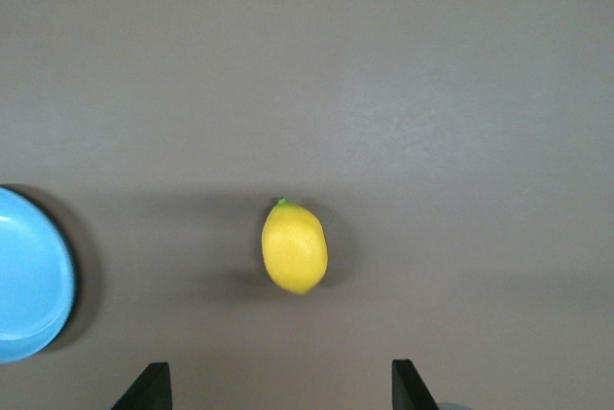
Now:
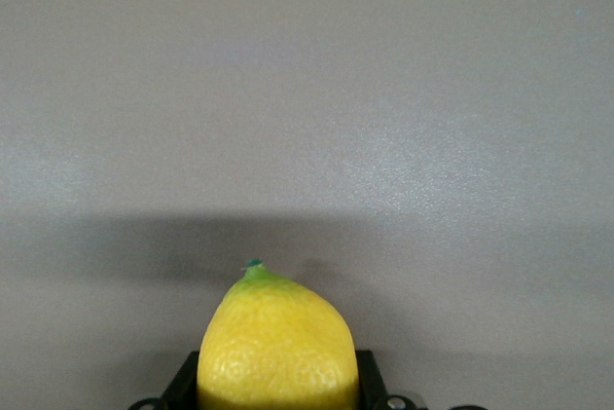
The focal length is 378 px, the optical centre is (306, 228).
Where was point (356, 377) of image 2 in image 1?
[324, 237]
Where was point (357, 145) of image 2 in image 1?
[326, 143]
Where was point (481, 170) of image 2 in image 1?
[381, 153]
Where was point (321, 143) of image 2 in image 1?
[310, 143]
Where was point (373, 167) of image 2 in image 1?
[334, 153]
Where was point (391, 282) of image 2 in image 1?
[343, 204]
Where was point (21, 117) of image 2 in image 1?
[175, 135]
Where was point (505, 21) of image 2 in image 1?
[391, 85]
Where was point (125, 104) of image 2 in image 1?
[222, 128]
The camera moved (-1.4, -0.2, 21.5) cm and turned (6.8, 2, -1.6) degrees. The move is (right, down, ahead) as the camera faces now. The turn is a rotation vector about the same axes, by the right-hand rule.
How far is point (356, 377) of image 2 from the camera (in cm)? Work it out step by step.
Match in image 1: (324, 237)
Lens distortion: small
Corrected for the turn = (324, 237) rotated by (-6.8, -2, 1.6) degrees = (310, 283)
Disparity in y = 283 - 377 = -94 px
Pixels from centre = 283 - 228 = 55 px
Depth = (focal length × move down - pixels from centre × move ahead) / disparity = (378 × (-0.2) - 55 × 21.5) / (-94) = (-75.6 - 1182.5) / (-94) = -1258.1 / (-94) = 13.4 cm
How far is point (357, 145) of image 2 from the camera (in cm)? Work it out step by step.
Match in image 1: (326, 143)
Lens distortion: small
Corrected for the turn = (326, 143) rotated by (-6.8, -2, 1.6) degrees = (314, 190)
Disparity in y = 190 - 145 = 45 px
Pixels from centre = 190 - 228 = -38 px
Depth = (focal length × move down - pixels from centre × move ahead) / disparity = (378 × (-0.2) - (-38) × 21.5) / 45 = (-75.6 - (-817)) / 45 = 741.4 / 45 = 16.5 cm
